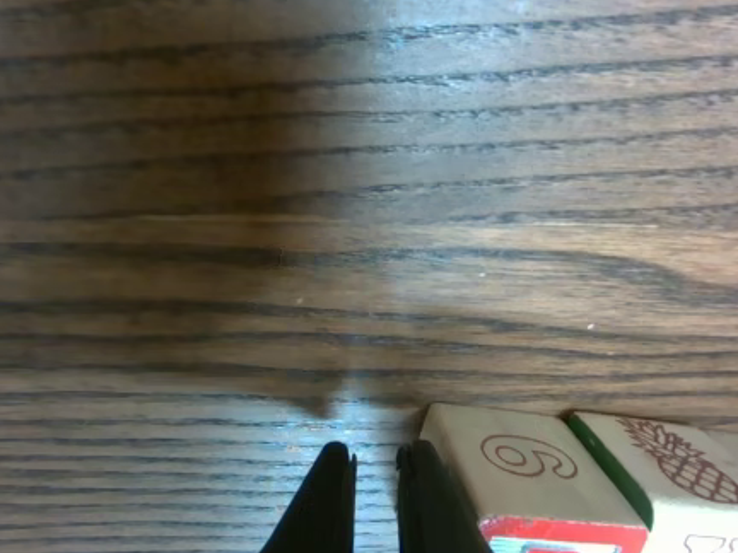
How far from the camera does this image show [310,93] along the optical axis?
8.6cm

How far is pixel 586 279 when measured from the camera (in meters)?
0.104

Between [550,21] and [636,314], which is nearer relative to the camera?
[550,21]

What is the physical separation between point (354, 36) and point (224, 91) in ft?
0.071

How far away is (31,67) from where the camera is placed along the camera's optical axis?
0.080 metres

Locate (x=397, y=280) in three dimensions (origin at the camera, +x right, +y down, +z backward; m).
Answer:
(0.005, 0.001, -0.099)

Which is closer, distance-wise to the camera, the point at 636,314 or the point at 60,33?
the point at 60,33

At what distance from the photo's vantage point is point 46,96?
0.268 ft

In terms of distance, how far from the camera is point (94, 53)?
3.17 inches

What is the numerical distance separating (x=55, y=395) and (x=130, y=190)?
0.040m

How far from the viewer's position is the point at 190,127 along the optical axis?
8.6 centimetres

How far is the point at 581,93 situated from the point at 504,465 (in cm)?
6.4

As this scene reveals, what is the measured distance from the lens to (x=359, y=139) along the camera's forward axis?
9.0cm

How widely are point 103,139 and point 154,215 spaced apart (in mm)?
14

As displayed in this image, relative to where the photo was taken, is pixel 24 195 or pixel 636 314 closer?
pixel 24 195

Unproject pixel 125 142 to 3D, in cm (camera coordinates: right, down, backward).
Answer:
(-3.7, -2.1, -8.5)

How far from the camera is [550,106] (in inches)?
3.63

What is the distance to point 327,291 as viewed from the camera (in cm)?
9.8

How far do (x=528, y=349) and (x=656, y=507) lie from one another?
0.111 feet

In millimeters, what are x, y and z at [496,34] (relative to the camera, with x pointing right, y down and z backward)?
(20, -38, -87)

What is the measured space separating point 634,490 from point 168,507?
8.7cm
